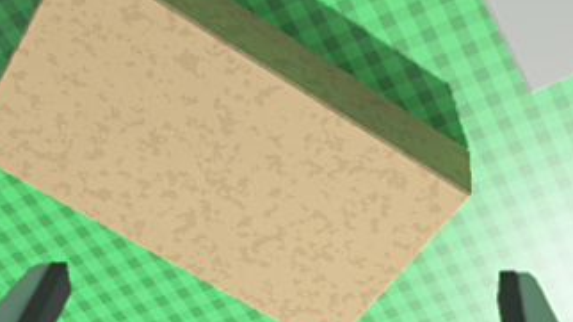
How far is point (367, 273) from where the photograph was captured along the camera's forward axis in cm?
29.1

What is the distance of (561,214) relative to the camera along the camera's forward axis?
0.301m

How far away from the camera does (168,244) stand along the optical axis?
0.968 feet

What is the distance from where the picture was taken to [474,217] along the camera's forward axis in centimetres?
30.5

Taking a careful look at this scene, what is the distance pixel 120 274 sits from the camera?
1.098ft

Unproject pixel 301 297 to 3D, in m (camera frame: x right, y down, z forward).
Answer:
(0.004, 0.040, 0.299)

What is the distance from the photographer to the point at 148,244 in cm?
29.6

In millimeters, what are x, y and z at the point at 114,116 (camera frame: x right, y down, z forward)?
(-45, -12, 275)

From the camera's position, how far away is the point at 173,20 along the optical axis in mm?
258

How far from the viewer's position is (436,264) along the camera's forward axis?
1.037ft
